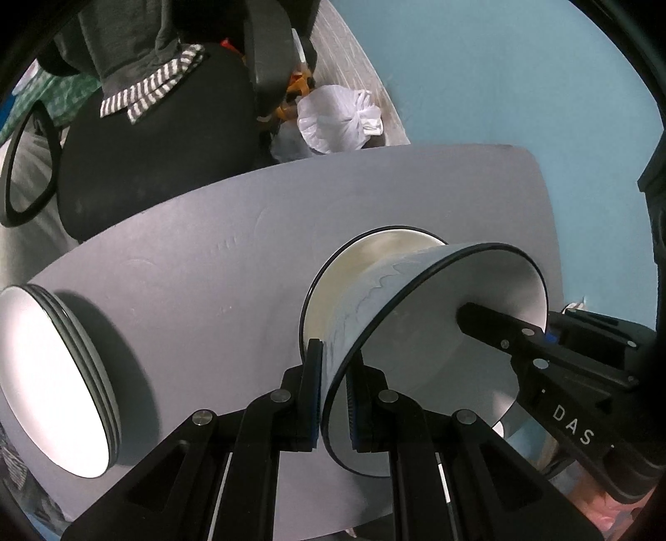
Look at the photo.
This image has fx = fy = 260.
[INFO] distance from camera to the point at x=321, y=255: 17 cm.
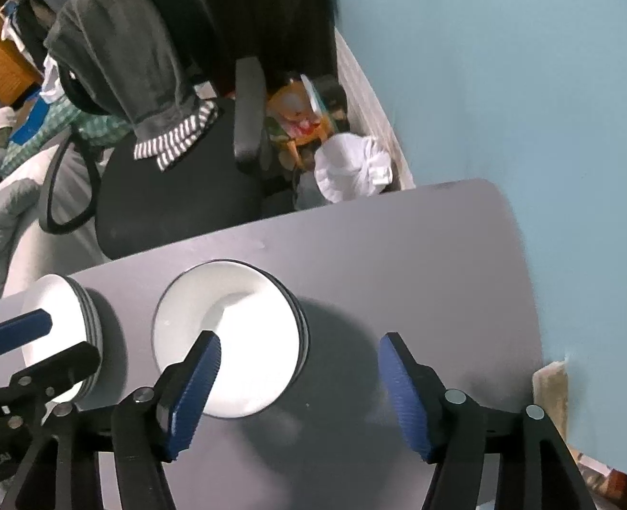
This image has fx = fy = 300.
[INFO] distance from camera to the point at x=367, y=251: 29 cm.
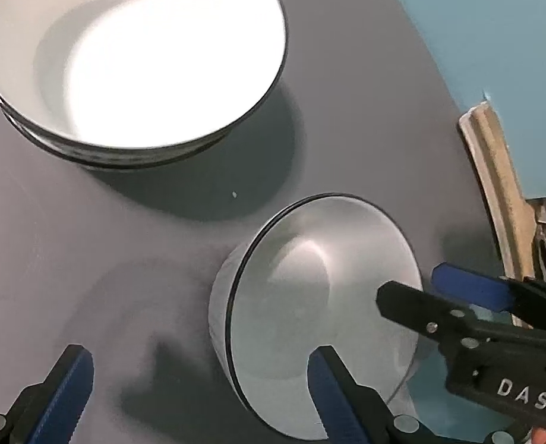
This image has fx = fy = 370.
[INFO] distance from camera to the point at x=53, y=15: 12 cm.
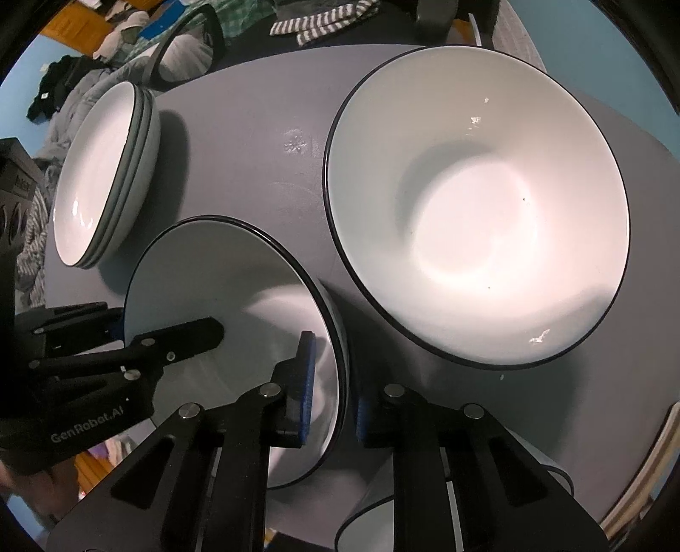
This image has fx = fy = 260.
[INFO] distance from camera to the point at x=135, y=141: 12 cm.
